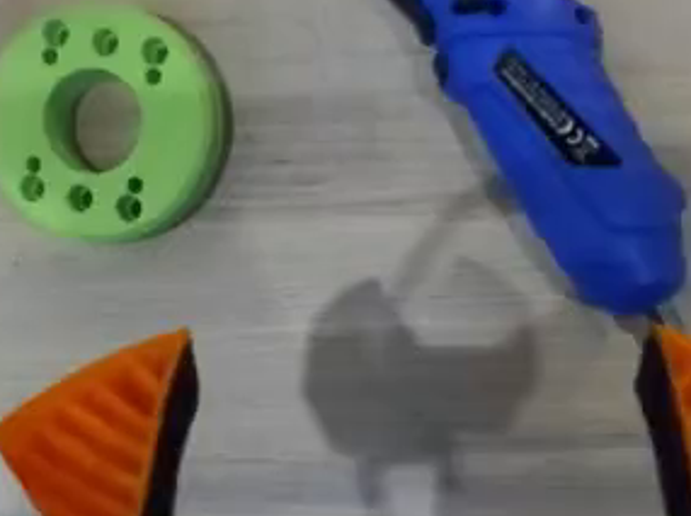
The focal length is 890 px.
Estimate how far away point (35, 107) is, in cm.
32.7
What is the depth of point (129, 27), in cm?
32.1
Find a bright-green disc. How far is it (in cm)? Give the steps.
Location: (90, 44)
Endpoints: (106, 6), (106, 238)
Apparent size = 238 - 6 = 232 px
Real size ≈ 8.4 cm
Distance from the camera = focal length * real size / apparent size = 890 * 8.4 / 232 = 32.2 cm
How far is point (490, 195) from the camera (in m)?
0.330
